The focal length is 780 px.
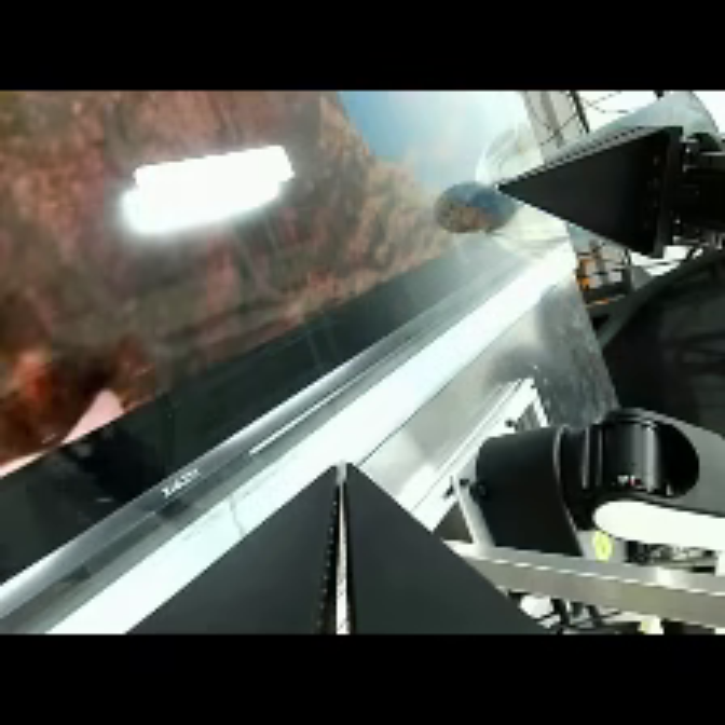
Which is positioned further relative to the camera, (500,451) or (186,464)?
(500,451)

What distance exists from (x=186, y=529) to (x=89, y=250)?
0.510ft

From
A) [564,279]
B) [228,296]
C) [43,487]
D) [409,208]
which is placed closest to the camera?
[43,487]

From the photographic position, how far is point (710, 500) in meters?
0.556

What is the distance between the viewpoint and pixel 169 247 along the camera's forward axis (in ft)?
1.504

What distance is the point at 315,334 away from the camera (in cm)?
56.5

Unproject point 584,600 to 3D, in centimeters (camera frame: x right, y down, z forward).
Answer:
(13.1, 12.0, 41.3)

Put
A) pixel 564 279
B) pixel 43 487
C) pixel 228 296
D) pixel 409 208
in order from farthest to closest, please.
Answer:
pixel 564 279 > pixel 409 208 > pixel 228 296 > pixel 43 487

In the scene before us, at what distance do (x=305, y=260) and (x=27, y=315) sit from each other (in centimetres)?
24.3

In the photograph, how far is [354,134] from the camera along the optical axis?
669mm

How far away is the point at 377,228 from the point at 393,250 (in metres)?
0.028

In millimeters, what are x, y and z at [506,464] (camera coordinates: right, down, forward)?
(140, 75, 645)

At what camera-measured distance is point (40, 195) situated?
0.389m

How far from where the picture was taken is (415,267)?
71.5 centimetres

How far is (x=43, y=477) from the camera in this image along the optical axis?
361 millimetres

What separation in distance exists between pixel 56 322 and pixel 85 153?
0.100 meters

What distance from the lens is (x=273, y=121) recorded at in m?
0.570

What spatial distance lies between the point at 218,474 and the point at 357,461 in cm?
13.4

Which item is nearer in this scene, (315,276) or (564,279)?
(315,276)

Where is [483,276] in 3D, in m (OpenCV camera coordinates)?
(0.158, -0.106, 0.843)

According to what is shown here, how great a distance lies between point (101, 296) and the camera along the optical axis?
41.0 centimetres

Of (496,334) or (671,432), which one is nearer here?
(671,432)

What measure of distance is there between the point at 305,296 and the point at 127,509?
225mm
